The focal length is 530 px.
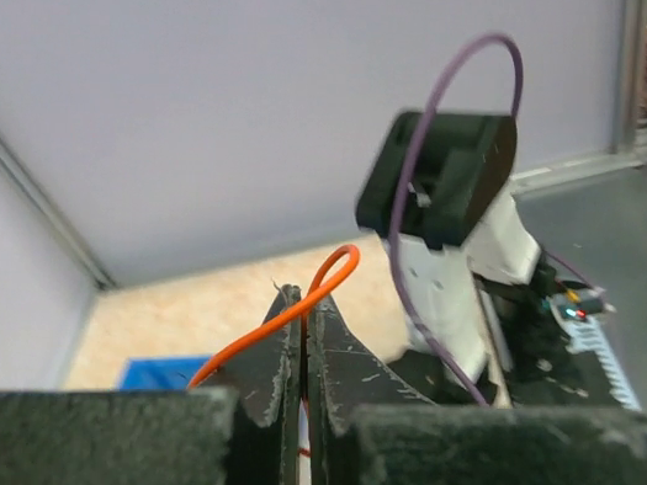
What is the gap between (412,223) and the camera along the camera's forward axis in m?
0.425

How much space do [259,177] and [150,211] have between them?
0.737ft

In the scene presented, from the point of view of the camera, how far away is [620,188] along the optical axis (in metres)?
0.855

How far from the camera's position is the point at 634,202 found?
0.828m

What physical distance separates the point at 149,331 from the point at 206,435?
957 millimetres

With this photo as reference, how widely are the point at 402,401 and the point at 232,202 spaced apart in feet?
3.048

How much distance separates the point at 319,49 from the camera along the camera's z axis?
0.796m

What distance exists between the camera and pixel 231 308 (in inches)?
35.99

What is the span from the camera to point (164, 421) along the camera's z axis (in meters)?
0.034

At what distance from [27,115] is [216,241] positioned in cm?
39.9

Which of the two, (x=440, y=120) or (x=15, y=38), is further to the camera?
(x=15, y=38)

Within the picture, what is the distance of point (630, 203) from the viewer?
827 millimetres

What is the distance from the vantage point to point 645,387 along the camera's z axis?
62.5cm

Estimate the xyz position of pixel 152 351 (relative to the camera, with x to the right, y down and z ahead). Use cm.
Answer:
(-29.1, 18.5, 89.6)

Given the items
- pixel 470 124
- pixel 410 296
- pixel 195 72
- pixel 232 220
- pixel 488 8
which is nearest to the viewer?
pixel 470 124

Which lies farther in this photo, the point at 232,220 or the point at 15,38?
the point at 232,220

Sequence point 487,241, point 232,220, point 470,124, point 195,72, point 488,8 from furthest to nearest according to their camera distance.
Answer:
point 232,220, point 195,72, point 488,8, point 487,241, point 470,124

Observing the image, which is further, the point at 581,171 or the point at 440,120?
the point at 581,171

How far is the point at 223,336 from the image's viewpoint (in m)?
0.873

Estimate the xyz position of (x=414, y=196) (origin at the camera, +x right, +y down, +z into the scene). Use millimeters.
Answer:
(75, -38, 442)

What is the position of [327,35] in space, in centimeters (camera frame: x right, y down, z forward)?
(0.5, -30.7, 78.0)

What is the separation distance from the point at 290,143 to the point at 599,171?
1.698 ft

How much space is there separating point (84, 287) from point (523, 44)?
0.916 m
